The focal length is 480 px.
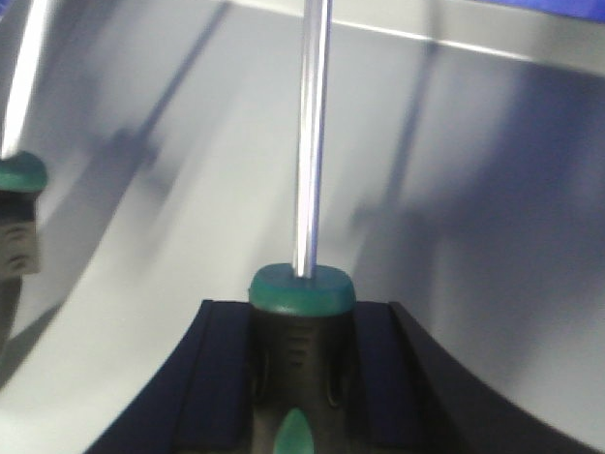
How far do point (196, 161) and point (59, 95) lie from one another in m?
0.083

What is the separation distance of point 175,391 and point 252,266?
0.111 meters

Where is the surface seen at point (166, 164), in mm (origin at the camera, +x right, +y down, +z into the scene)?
(-60, -28, 209)

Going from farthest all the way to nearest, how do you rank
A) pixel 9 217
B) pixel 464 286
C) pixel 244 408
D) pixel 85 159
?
1. pixel 85 159
2. pixel 464 286
3. pixel 9 217
4. pixel 244 408

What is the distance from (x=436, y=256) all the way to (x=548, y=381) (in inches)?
2.13

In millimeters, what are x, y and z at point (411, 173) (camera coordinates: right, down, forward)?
(43, -21, 186)

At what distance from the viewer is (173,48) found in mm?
224

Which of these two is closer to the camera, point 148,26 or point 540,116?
point 540,116

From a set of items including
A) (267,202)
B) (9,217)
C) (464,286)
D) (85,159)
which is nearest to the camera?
(9,217)

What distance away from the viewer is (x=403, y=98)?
0.193 meters

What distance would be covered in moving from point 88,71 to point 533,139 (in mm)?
202

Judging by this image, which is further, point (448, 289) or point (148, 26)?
point (148, 26)

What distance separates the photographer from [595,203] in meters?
0.169

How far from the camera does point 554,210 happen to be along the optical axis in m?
0.171

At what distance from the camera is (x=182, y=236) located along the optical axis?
19.9cm

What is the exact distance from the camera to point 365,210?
186 mm

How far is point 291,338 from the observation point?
3.81 inches

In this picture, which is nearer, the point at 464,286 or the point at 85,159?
the point at 464,286

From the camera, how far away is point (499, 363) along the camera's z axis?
0.543ft

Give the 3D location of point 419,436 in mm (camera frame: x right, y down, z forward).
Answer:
(18, 32, 74)

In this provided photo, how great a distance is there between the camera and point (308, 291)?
100 millimetres

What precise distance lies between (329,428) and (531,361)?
98 mm

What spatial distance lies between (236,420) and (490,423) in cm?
3.7
